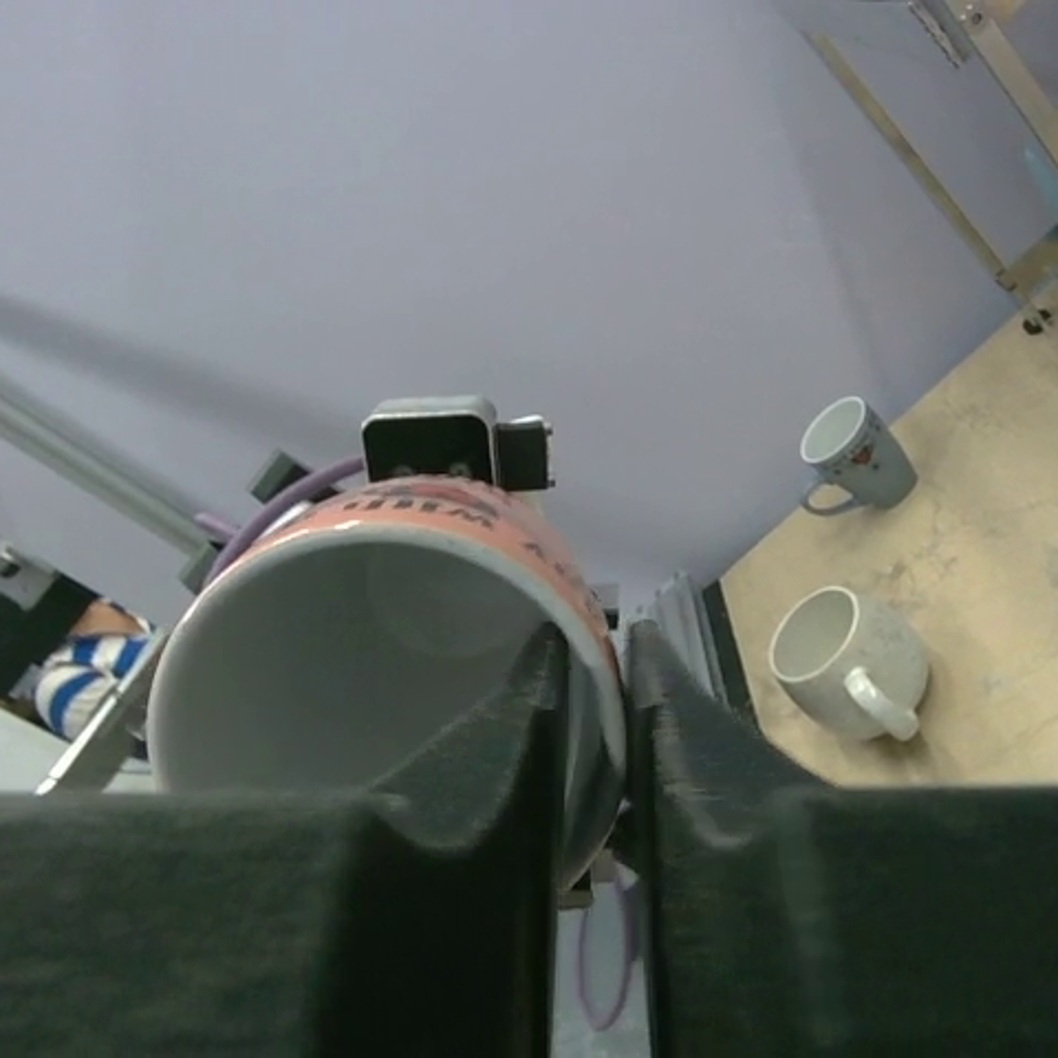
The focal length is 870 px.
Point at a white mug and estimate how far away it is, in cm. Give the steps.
Pixel: (849, 662)
Opposite edges: (781, 619), (918, 704)
Span in the image = √((918 − 781)² + (704 − 619)²) = 161 px
Physical span ≈ 11.0 cm
Depth = focal length × physical span / span in the image = 870 × 11.0 / 161 = 59.4 cm
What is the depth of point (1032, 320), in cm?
74.3
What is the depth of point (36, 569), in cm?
122.7
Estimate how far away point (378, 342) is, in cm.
82.1
